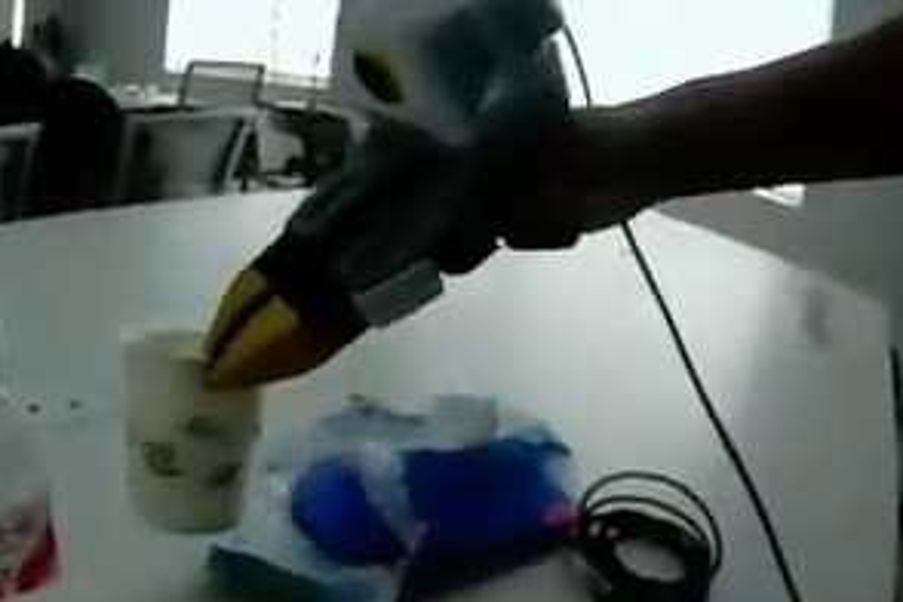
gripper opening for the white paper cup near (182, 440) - 2 in
